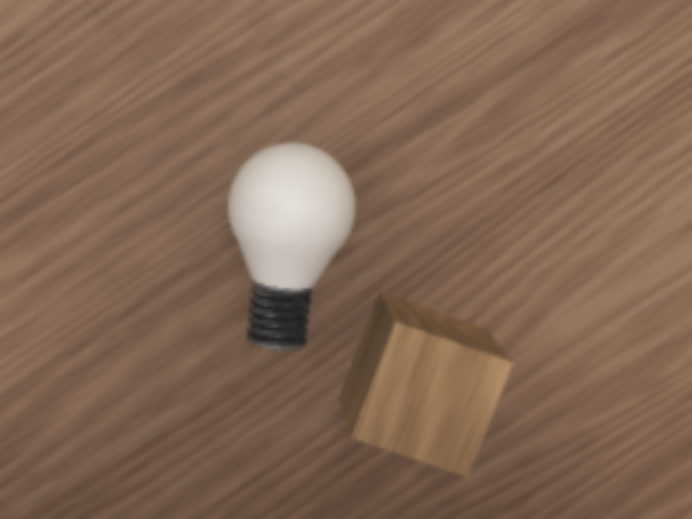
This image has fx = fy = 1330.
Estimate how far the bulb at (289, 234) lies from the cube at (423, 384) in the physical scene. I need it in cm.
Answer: 4.4 centimetres
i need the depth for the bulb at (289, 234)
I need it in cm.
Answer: 27.9 centimetres
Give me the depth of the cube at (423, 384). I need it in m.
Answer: 0.289 metres
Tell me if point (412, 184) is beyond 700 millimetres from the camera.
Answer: No
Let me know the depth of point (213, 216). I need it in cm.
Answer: 30.4 centimetres
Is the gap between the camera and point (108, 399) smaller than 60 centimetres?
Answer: Yes
